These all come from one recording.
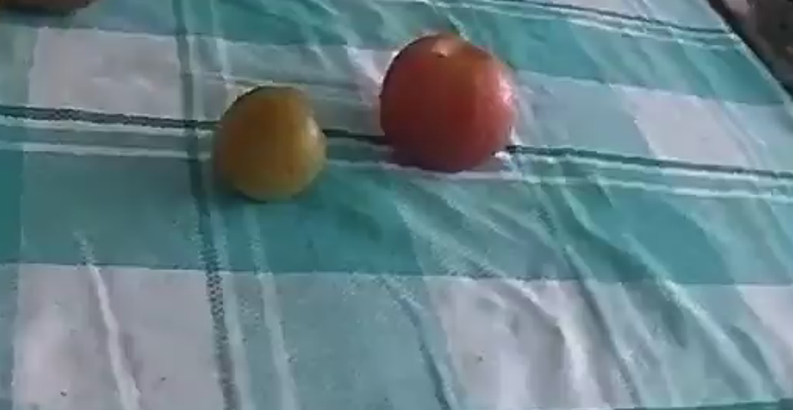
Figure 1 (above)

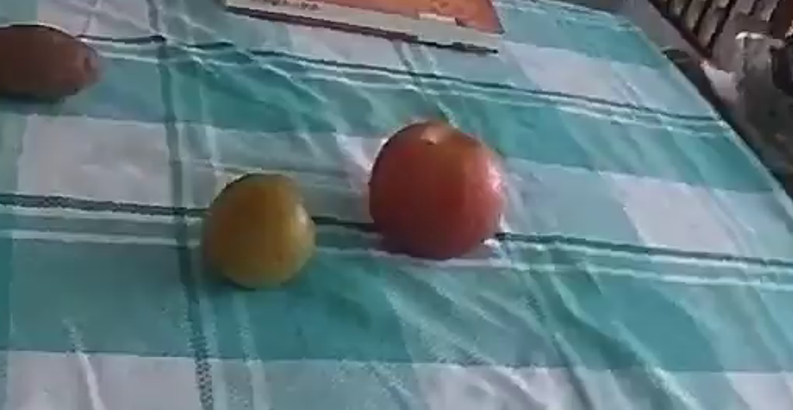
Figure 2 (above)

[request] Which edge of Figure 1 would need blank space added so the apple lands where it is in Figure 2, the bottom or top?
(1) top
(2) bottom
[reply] (1)
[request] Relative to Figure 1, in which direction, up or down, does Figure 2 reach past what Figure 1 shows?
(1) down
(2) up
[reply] (2)
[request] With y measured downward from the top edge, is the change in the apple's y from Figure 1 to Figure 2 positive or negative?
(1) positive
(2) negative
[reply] (1)
